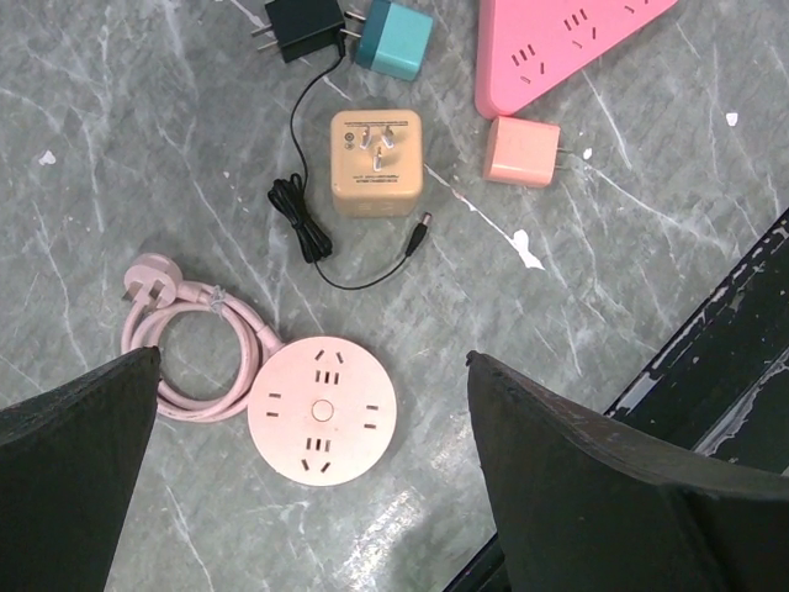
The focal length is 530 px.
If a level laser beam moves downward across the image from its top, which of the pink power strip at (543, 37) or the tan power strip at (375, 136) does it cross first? The pink power strip.
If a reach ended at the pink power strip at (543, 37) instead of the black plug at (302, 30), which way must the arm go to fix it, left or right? Left.
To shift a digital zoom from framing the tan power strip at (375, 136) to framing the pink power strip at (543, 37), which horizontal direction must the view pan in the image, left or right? Right.
